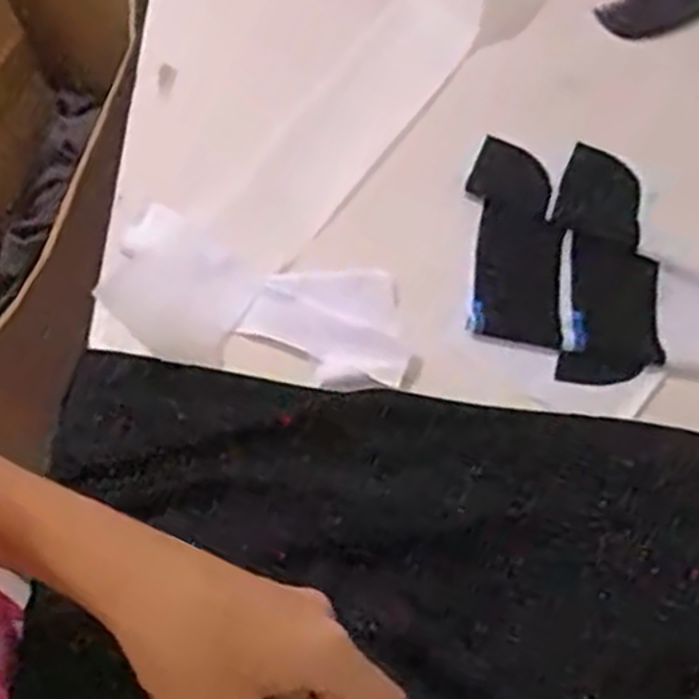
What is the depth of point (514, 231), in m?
0.554
